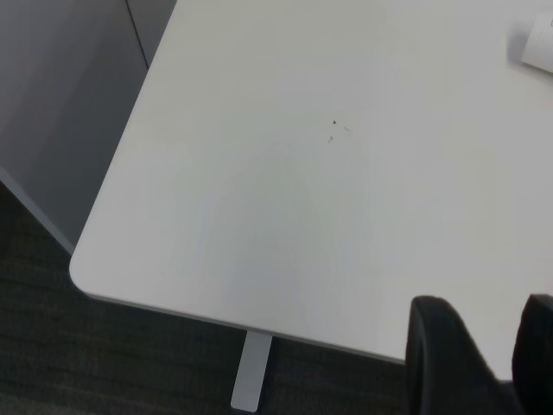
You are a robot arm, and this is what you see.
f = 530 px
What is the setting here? A white table above a dark floor
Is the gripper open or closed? The gripper looks open, with a gap between its two black fingers.
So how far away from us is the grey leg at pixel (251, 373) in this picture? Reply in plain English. Close to 1271mm.
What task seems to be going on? Unclear; no object is being handled
